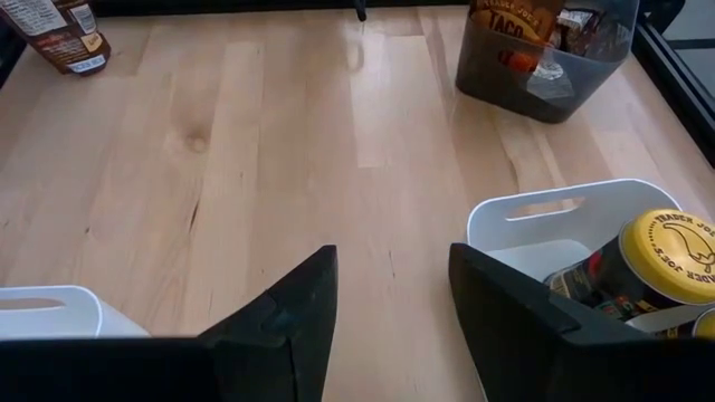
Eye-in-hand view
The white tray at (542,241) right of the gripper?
Yes.
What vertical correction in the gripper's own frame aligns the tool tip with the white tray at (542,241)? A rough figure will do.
The TCP, moving up or down in the gripper frame to center on the white tray at (542,241), needs to go 79 millimetres down.
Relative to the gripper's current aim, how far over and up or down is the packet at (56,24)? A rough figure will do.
315 millimetres left and 95 millimetres up to line up with the packet at (56,24).
